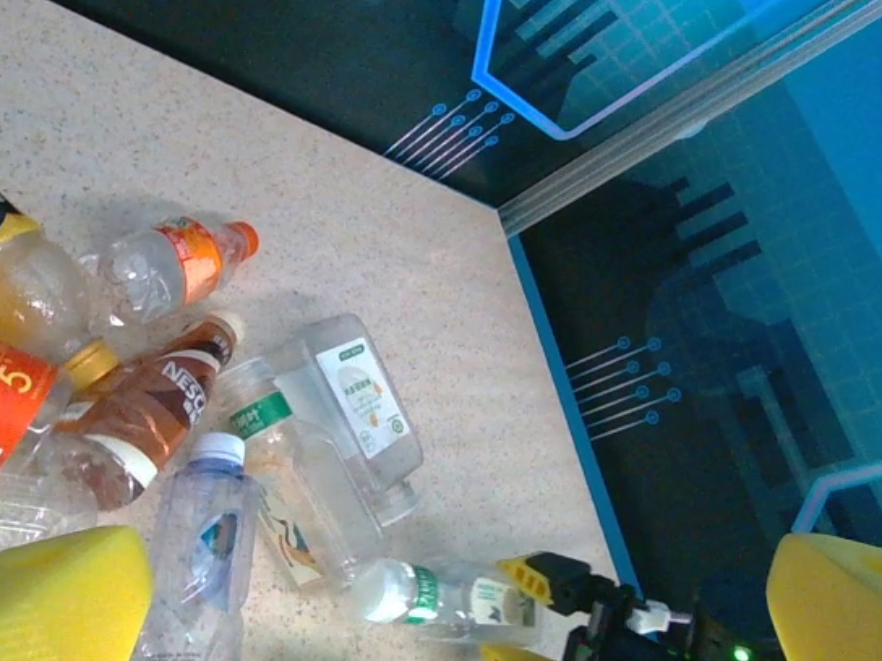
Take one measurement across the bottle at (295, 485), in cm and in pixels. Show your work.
Real span: about 15.8 cm
Edges: (233, 370), (345, 578)
Apparent span = sqrt((345 - 233)^2 + (578 - 370)^2) = 236 px
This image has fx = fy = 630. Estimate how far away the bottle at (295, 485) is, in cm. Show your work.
Depth = focal length * real span / apparent span = 630 * 15.8 / 236 = 42.2 cm
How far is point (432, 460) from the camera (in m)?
0.601
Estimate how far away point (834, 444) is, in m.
0.714
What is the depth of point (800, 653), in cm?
8.5
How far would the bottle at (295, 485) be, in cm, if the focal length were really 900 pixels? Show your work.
Depth = focal length * real span / apparent span = 900 * 15.8 / 236 = 60.3 cm
